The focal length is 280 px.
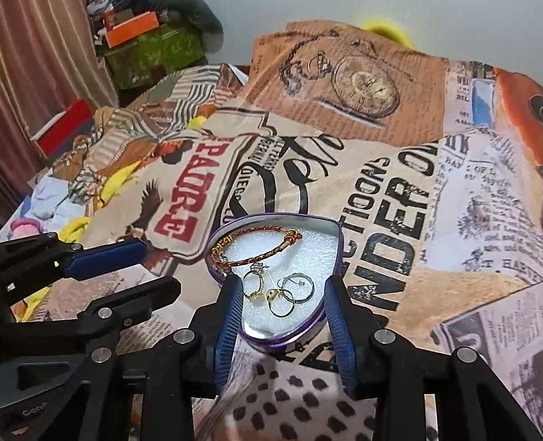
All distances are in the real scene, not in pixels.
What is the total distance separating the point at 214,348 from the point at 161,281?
7.6 centimetres

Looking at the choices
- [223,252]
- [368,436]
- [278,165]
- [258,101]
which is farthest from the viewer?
[258,101]

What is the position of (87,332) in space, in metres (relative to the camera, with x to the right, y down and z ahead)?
(-0.080, 0.049, 0.095)

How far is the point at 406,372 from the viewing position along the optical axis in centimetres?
6.1

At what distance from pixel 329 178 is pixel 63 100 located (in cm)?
174.2

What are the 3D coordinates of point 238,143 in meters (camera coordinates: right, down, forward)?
(-0.037, -0.087, 0.304)

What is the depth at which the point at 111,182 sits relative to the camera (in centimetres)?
40.2

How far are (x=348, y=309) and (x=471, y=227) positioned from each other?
0.180m

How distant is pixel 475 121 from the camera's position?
0.401 meters

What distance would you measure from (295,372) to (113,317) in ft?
0.356

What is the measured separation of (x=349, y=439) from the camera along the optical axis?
0.348ft

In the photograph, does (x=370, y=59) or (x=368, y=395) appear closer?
(x=368, y=395)

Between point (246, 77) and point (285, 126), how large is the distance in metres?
0.515

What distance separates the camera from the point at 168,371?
0.064 metres

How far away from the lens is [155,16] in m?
1.016

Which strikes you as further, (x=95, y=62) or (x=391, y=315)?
(x=95, y=62)

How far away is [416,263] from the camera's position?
195mm

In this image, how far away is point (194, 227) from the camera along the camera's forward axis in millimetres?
252

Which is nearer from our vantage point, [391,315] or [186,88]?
[391,315]

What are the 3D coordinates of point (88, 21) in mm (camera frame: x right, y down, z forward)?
(-1086, -1151, 1050)

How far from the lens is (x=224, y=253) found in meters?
0.208

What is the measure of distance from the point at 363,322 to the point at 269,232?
0.435ft

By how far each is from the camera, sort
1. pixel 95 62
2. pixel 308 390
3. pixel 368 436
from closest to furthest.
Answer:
pixel 368 436
pixel 308 390
pixel 95 62
